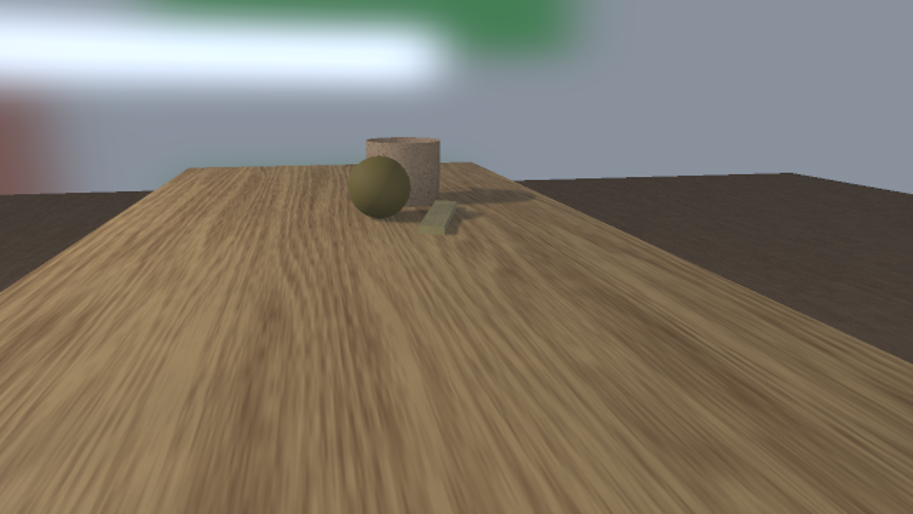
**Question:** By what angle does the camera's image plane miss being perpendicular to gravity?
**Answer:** 75 deg.

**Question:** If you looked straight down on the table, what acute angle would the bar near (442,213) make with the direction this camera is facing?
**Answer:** 5 deg.

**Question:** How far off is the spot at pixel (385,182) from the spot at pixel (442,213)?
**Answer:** 70 mm.

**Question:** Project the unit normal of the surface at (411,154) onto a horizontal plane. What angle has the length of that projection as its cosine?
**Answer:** 1 deg.

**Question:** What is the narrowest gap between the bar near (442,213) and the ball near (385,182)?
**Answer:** 25 mm.

